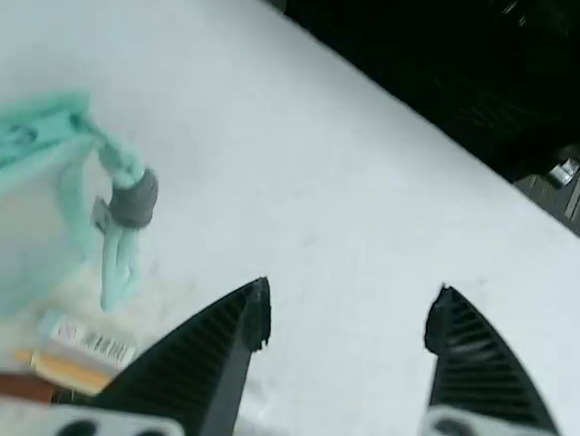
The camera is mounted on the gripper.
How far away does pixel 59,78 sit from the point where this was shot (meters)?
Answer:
0.343 meters
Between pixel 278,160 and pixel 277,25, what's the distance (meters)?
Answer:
0.138 meters
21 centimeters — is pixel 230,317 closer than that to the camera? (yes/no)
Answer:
yes
